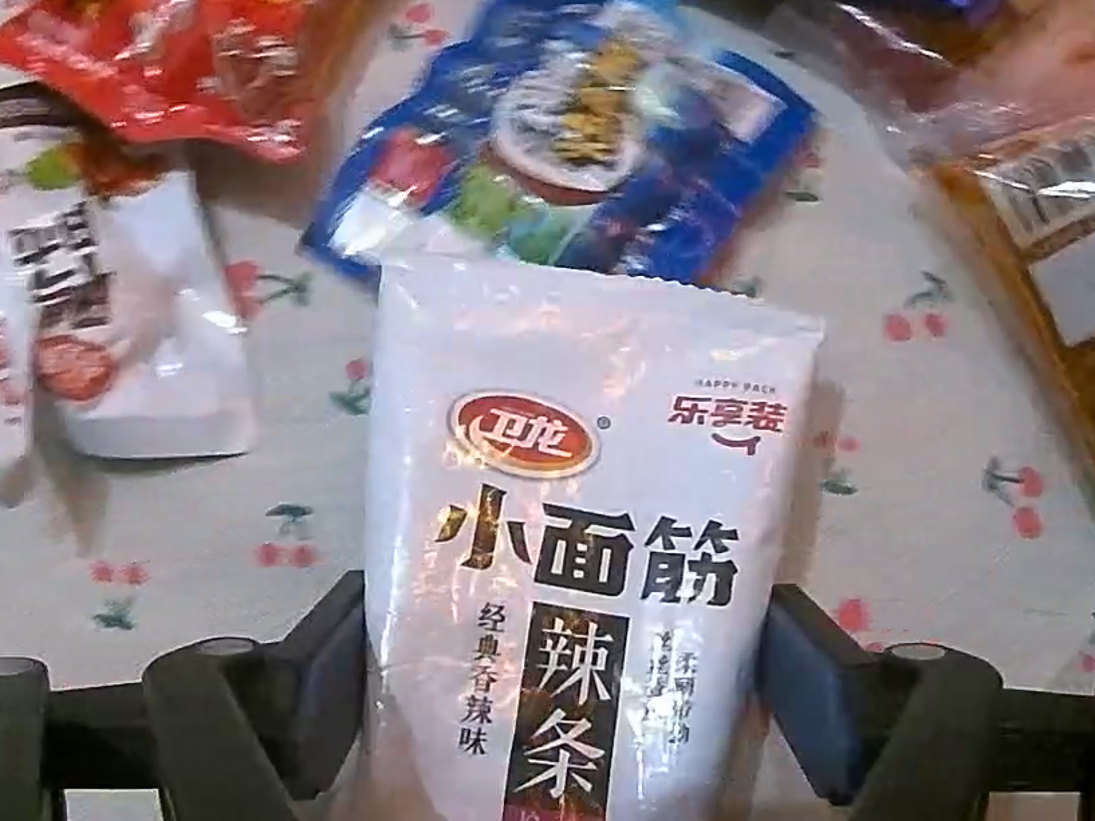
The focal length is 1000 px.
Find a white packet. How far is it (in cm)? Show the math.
Location: (585, 448)
Edges: (367, 567), (766, 603)
Size in the image = sqrt((766 - 367)^2 + (603 - 567)^2) = 401 px
Actual size ≈ 5.7 cm
Depth = focal length * actual size / size in the image = 1000 * 5.7 / 401 = 14.2 cm
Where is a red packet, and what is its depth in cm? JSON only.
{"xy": [213, 12], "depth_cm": 17.9}
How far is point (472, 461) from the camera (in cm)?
14.2
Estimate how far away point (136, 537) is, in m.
0.16
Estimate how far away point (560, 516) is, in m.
0.14
